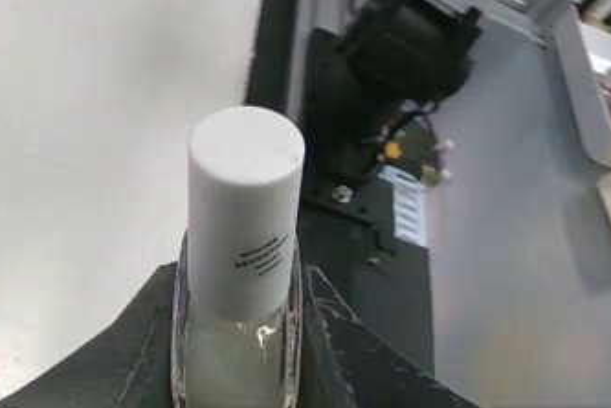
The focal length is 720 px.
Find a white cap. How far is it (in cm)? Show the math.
Pixel: (246, 151)
Edge pixels: (187, 212), (295, 215)
Apparent size = √((295 - 187)² + (215 - 212)²) = 108 px
Physical size ≈ 1.4 cm
Depth = focal length × physical size / apparent size = 720 × 1.4 / 108 = 9.3 cm
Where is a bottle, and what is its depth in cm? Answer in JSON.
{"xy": [237, 280], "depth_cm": 10.1}
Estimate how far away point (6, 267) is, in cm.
41.9
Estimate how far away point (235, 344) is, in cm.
11.0
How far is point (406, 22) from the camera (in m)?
0.475
